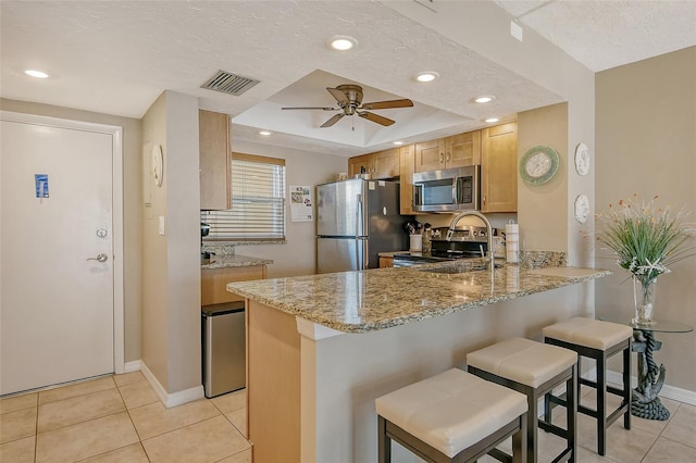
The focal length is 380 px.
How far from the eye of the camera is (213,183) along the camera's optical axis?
304 cm

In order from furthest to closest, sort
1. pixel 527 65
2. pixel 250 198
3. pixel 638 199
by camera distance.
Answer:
pixel 250 198 > pixel 638 199 > pixel 527 65

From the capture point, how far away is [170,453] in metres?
2.03

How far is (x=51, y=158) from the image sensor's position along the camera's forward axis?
290 cm

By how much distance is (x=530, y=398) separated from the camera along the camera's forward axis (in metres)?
1.49

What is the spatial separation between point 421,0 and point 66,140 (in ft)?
9.42

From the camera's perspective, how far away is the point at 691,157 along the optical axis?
8.30 feet

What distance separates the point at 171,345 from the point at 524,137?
10.0 feet

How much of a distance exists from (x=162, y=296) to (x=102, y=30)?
5.47 ft

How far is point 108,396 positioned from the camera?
2744 millimetres

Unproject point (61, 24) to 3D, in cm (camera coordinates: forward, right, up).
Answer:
(170, -130, 94)

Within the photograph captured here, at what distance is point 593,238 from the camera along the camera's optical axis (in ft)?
9.62

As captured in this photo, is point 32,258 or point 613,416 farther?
point 32,258

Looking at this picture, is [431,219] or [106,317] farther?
[431,219]

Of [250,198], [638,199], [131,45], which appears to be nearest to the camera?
[131,45]

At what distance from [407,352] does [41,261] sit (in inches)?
114

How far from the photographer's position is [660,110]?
2654 millimetres

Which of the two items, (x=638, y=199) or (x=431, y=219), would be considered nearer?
(x=638, y=199)

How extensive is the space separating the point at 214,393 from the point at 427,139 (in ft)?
10.5

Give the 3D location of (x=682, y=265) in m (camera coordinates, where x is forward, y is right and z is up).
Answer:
(2.61, 2.32, -0.24)

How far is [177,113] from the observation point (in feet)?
8.51

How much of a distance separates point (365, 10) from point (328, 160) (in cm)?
359

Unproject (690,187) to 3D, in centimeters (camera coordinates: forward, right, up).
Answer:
(254, 231, 30)
